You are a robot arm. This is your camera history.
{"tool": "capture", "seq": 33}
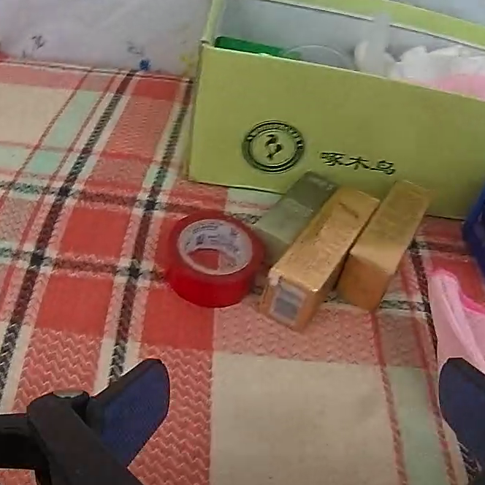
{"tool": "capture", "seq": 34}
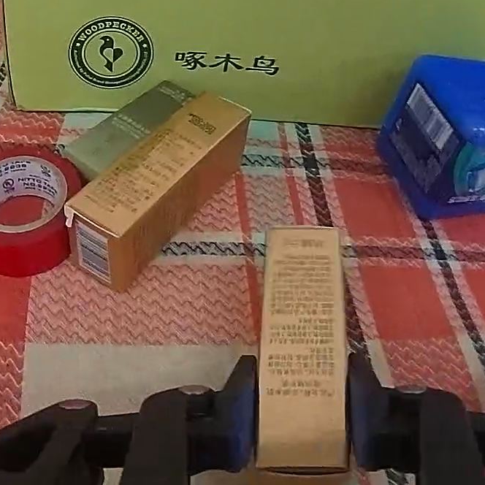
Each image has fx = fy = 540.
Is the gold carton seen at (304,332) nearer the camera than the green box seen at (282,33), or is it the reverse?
gold carton
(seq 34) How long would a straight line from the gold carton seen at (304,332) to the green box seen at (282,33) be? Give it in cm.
13.5
